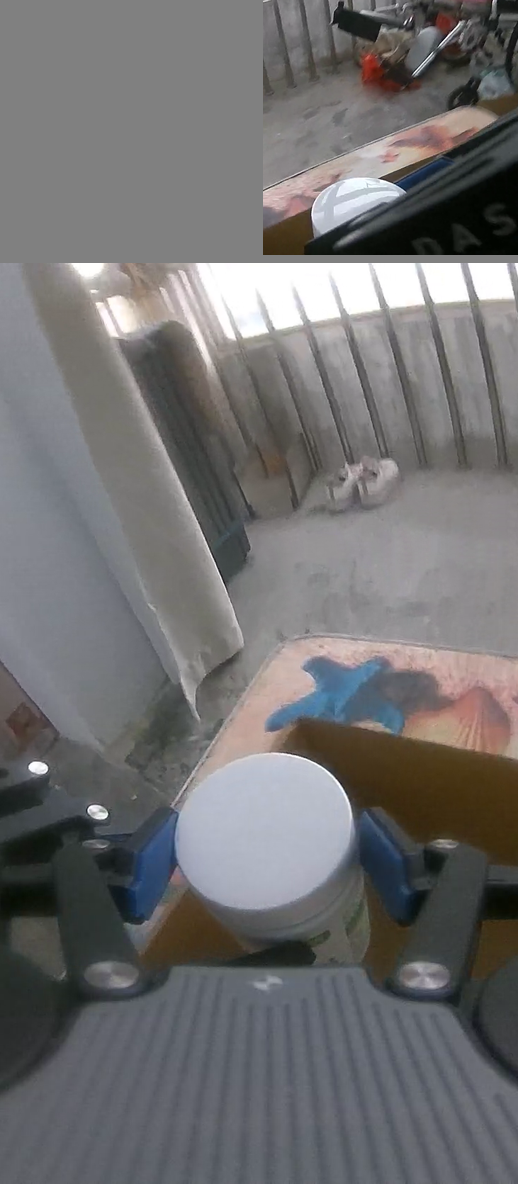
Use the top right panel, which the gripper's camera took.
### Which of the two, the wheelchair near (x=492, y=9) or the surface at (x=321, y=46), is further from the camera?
The surface at (x=321, y=46)

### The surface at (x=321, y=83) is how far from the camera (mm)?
1816 mm

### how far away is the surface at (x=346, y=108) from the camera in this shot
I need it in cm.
155.5 cm

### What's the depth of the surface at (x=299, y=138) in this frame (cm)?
134.8 cm

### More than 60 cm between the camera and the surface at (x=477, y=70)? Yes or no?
Yes

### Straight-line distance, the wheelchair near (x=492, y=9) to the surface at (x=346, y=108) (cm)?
86.1 cm

